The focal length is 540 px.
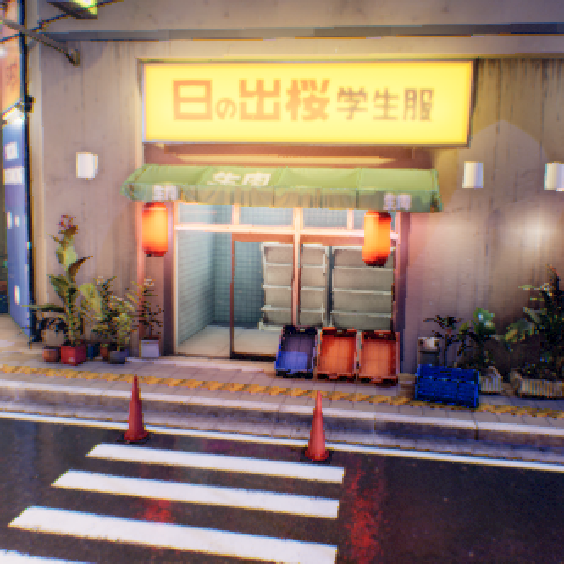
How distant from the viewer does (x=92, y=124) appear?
978 centimetres

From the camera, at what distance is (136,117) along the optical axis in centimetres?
960

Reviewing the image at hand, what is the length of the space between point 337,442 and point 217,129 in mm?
5624

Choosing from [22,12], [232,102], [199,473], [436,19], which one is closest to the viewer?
[199,473]

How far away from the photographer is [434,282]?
930 centimetres

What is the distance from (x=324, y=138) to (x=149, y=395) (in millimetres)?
5049

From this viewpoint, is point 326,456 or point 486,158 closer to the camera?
point 326,456

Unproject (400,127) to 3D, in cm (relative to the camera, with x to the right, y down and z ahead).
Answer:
(199, -258, 889)

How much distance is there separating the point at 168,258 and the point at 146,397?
2.88 meters

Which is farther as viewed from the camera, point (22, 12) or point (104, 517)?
point (22, 12)

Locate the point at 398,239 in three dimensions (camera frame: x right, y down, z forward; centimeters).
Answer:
(205, -75, 937)

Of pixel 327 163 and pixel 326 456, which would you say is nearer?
pixel 326 456

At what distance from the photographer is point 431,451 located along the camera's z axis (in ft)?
23.3

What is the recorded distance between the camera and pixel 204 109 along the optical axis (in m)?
9.48

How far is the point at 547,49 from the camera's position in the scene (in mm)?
8185

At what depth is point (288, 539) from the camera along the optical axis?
5.24 meters

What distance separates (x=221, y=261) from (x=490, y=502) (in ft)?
28.6

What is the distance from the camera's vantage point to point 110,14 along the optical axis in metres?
9.43

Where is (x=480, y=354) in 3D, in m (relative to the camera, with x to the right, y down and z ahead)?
(3.27, 1.19, 8.82)

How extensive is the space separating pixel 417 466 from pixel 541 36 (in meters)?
6.70

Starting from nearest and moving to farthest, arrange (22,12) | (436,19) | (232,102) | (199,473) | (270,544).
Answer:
1. (270,544)
2. (199,473)
3. (436,19)
4. (232,102)
5. (22,12)

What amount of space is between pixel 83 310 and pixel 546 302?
25.4ft

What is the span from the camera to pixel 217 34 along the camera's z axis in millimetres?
9126
